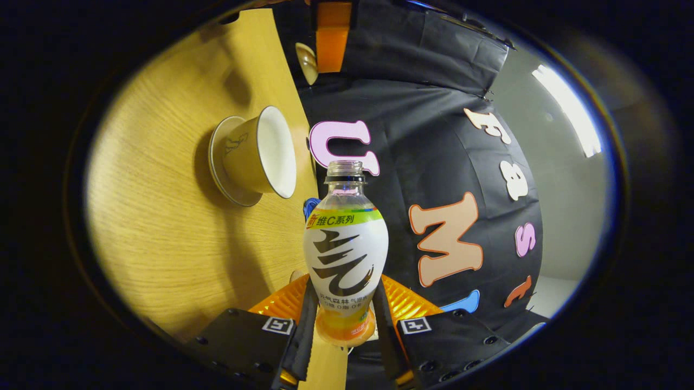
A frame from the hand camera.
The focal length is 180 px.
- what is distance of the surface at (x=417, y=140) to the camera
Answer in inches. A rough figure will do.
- Approximately 30 inches.
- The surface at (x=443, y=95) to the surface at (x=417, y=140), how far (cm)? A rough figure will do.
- Somewhere around 48 centimeters.
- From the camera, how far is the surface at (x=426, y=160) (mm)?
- Roughly 736 millimeters.
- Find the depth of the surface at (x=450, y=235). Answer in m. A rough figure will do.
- The surface at (x=450, y=235) sits about 0.62 meters away.
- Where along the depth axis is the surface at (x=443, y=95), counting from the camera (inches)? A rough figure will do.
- Roughly 31 inches from the viewpoint.
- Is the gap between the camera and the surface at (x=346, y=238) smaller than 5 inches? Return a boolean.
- true
